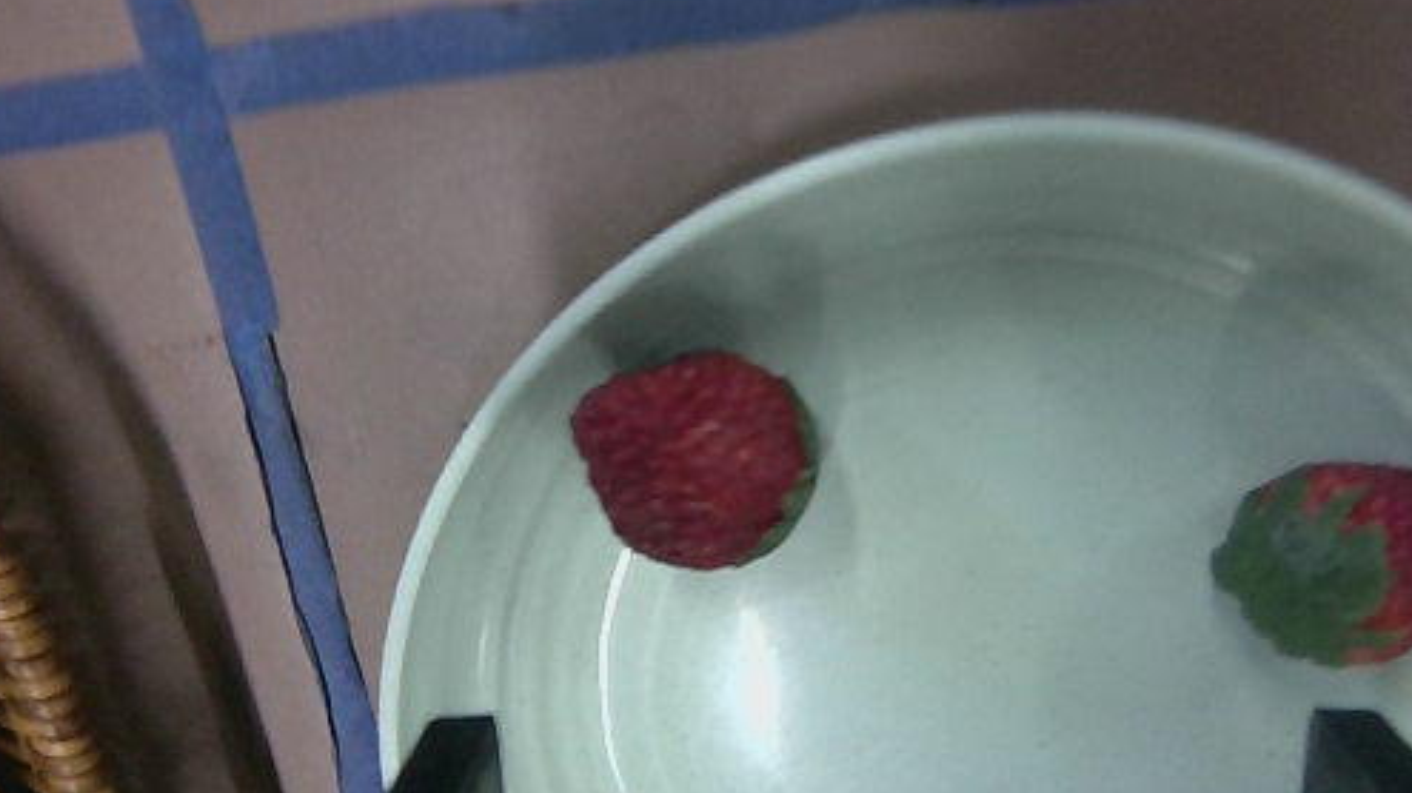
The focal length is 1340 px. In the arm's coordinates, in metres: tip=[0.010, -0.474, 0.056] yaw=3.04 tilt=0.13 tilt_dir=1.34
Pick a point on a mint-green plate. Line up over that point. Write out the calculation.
Mint-green plate: at (974, 740)
Spot straight below the gripper: (889, 544)
Gap right in the image ≈ 0.014 m
Gap up in the image ≈ -0.037 m
Image right, in the arm's axes = (cos(yaw), sin(yaw)) = (cos(3.04), sin(3.04)) = (-0.995, 0.101)
Image up, in the arm's axes = (-sin(yaw), cos(yaw)) = (-0.101, -0.995)
Move = gap right · image right + gap up · image up = 0.014 · (-0.995, 0.101) + (-0.037) · (-0.101, -0.995) = (-0.010, 0.038) m
New position = tip + move = (0.010, -0.474) + (-0.010, 0.038) = (0.000, -0.436) m
Distance to move = √((-0.010)² + 0.038²) = 0.039 m
Already lined up (within 0.02 m)? 0.039 ≥ 0.02, so no
